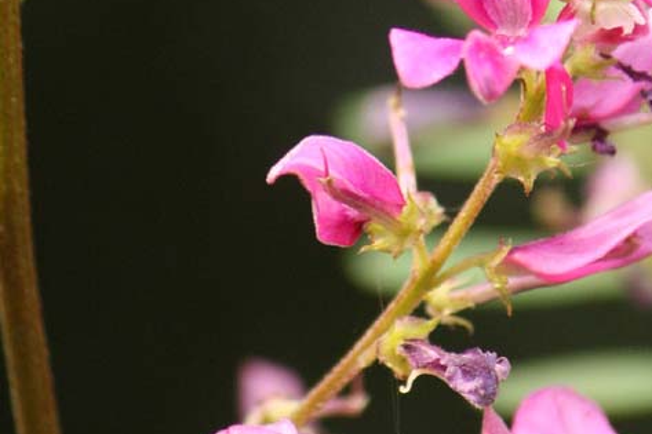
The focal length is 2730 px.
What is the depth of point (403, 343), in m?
0.127
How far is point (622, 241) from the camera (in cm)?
12.9
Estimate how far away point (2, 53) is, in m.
0.129
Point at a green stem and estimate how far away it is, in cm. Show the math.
Location: (401, 301)
Endpoints: (299, 425), (501, 174)
Size in pixels = √((501 - 299)² + (425 - 174)²) = 322 px
Physical size ≈ 1.5 cm
Depth = focal length × physical size / size in pixels = 2730 × 1.5 / 322 = 12.7 cm
